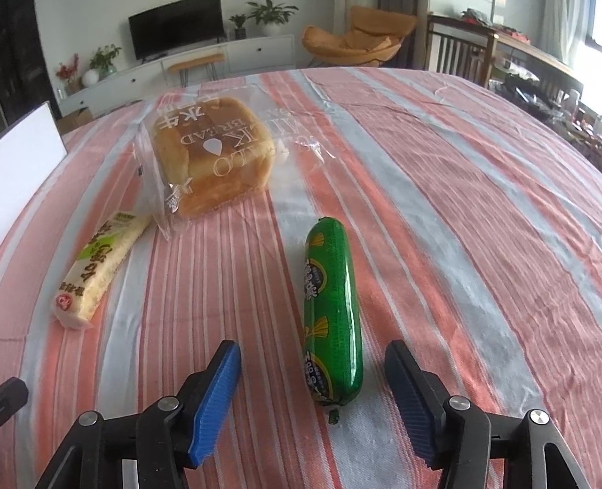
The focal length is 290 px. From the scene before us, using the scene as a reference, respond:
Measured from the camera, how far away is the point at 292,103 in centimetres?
34.6

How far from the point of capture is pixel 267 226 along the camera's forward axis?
182mm

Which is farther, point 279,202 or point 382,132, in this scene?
point 382,132

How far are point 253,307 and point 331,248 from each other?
0.158 ft

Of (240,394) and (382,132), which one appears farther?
(382,132)

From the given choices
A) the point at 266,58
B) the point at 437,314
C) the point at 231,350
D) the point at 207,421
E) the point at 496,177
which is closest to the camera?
the point at 207,421

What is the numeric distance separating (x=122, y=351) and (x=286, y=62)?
2825 mm

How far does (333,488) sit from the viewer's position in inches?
3.17

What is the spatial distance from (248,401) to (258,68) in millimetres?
2810

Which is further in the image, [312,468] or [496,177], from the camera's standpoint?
[496,177]

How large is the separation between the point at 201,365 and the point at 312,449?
62mm

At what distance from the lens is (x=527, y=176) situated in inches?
9.02

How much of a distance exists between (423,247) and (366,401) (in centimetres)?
9.9

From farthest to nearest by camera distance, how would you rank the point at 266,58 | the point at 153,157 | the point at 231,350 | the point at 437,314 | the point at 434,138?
the point at 266,58, the point at 434,138, the point at 153,157, the point at 437,314, the point at 231,350

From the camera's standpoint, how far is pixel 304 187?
0.21 meters

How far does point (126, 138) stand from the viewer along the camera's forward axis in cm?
32.8

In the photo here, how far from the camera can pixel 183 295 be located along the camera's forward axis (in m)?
0.15

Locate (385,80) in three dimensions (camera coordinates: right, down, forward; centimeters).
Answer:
(14.5, -29.4, 44.2)

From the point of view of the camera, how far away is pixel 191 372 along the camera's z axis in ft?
0.38

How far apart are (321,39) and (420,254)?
2139mm

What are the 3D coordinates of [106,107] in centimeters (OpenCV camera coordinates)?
(-186.3, -136.5, 211.6)

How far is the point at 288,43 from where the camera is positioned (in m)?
2.21

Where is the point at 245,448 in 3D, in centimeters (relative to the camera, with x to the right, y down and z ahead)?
(-2.3, 8.1, 9.4)
